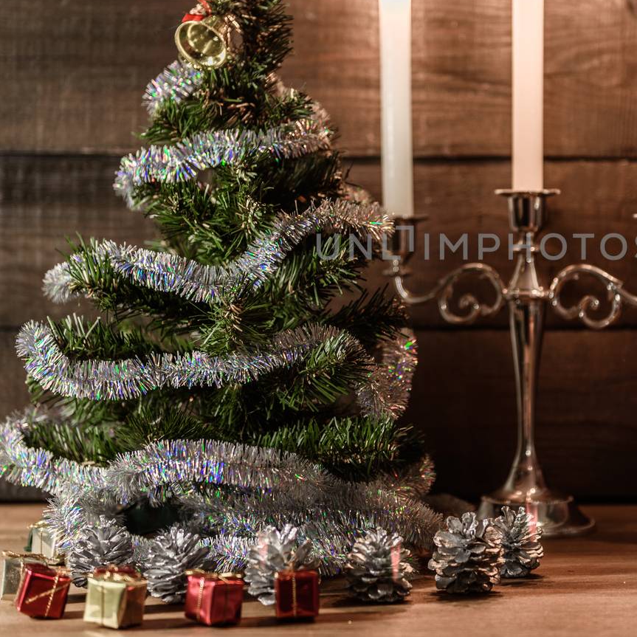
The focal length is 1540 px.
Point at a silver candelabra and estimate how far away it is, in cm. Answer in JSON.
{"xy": [534, 329], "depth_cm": 109.8}
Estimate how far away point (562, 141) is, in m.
1.198
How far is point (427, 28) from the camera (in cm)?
119.7
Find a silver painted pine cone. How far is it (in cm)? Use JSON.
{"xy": [466, 556], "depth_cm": 93.4}
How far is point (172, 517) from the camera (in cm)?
100.4
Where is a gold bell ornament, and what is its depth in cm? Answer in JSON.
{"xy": [207, 35], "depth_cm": 100.1}
